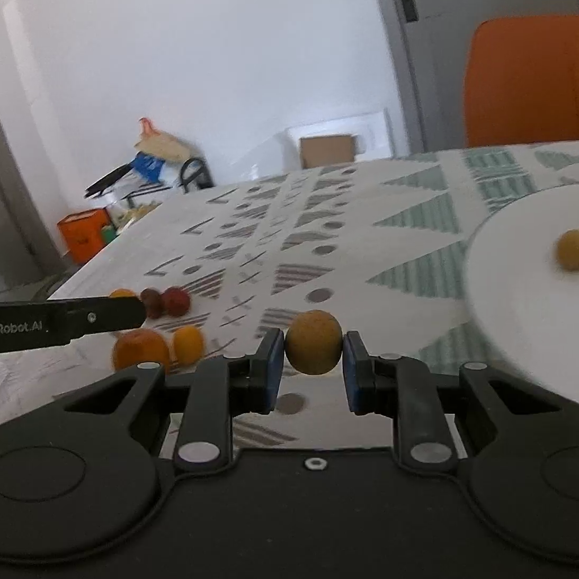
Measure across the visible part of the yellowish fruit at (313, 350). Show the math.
Real size: about 2.1 cm
Opposite edges: (312, 374), (315, 310)
Size in pixels = sqrt((315 - 312)^2 + (374 - 310)^2) = 64 px
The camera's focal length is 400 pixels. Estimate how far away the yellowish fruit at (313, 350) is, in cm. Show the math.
Distance = focal length * real size / size in pixels = 400 * 2.1 / 64 = 13.1 cm
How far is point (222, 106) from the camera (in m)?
1.755
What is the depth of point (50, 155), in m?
2.155
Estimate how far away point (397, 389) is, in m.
0.081
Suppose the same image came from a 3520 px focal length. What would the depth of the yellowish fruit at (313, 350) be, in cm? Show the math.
Distance = focal length * real size / size in pixels = 3520 * 2.1 / 64 = 115.5 cm
